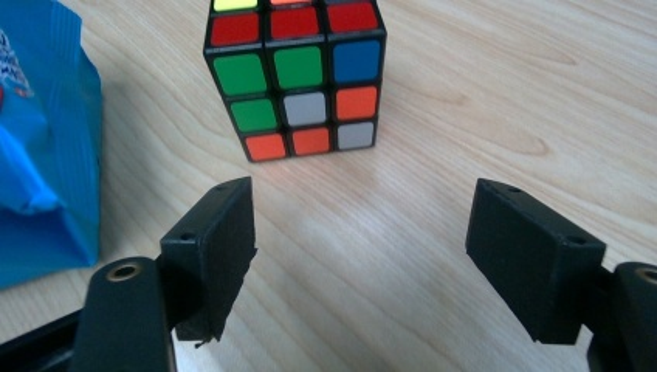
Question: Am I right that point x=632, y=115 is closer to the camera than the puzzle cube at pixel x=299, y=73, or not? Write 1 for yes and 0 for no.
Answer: 0

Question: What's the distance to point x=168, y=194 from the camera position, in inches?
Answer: 5.5 inches

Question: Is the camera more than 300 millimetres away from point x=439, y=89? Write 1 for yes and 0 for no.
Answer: 0

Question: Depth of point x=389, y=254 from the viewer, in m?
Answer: 0.122 metres

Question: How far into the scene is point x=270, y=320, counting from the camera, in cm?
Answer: 11.1 centimetres

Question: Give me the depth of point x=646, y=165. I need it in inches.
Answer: 5.4 inches

